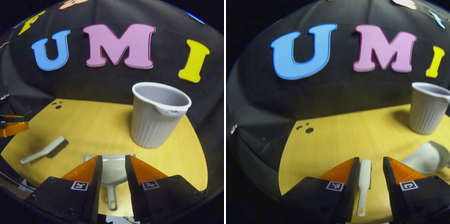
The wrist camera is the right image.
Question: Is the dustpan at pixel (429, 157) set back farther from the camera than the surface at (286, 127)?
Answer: no

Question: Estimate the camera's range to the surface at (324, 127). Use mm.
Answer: 561 mm

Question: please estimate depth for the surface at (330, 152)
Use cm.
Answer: 39.4 cm

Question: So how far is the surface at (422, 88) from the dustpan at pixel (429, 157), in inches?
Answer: 14.8 in

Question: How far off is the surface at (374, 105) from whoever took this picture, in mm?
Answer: 587 mm

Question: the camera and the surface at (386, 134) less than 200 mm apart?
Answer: no

